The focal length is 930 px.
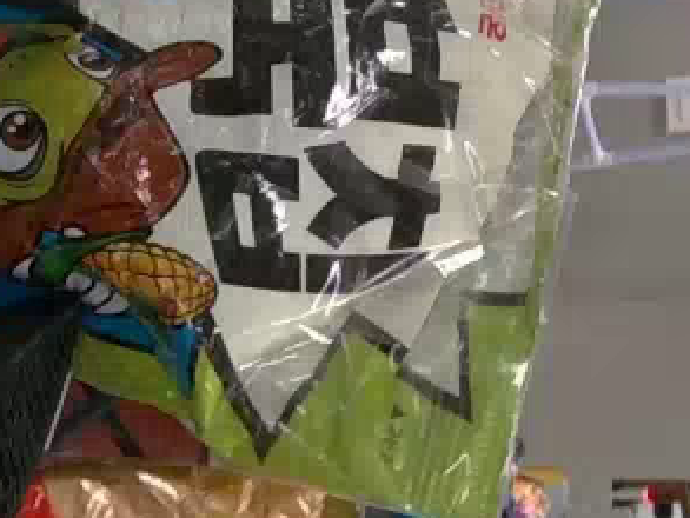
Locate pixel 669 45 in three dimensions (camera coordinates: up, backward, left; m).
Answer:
(0.389, -1.626, -0.593)

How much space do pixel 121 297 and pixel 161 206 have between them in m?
0.02

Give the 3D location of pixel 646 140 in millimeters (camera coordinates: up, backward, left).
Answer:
(195, -1483, -495)

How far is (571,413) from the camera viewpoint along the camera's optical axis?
5.632 ft

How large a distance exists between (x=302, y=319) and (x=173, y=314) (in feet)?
0.08

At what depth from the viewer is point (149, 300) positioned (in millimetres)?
172

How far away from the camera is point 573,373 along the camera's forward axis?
63.13 inches

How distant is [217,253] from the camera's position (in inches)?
6.85

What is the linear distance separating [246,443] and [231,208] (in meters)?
0.04

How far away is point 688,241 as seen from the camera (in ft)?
4.54

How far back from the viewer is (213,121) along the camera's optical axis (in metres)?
0.18

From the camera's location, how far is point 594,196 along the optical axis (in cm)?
147.8

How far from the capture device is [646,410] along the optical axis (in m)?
1.66

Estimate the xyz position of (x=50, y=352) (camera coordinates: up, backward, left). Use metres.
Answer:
(-0.015, -0.159, 0.048)

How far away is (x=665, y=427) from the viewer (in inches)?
66.90
